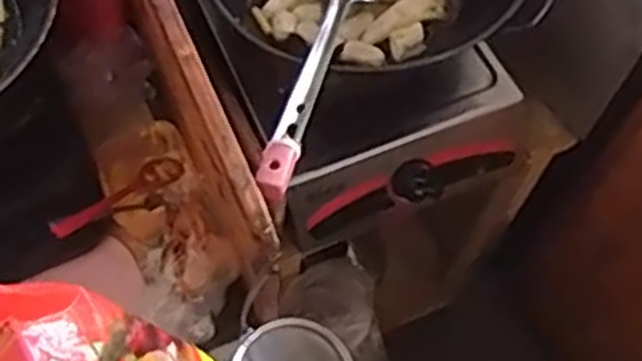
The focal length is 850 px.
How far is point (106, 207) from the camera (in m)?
0.865
